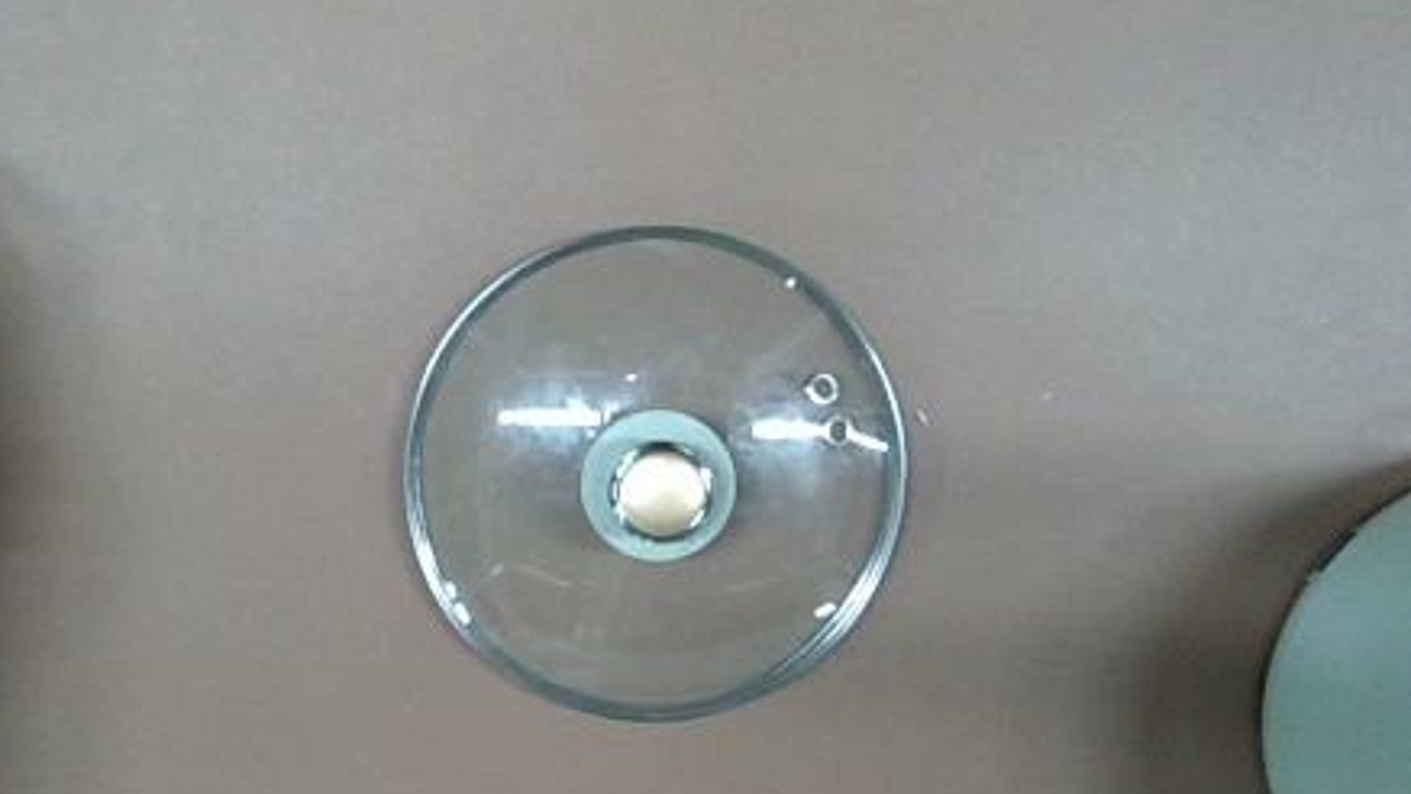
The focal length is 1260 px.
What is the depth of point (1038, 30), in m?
0.58
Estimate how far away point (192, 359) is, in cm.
60.9
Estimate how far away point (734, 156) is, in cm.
59.0
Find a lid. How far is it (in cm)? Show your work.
Location: (653, 437)
Edge pixels: (408, 472), (905, 472)
Apparent span = 905 - 408 = 497 px
Physical span ~ 24.1 cm
Depth = focal length * physical span / apparent span = 1260 * 24.1 / 497 = 61.1 cm
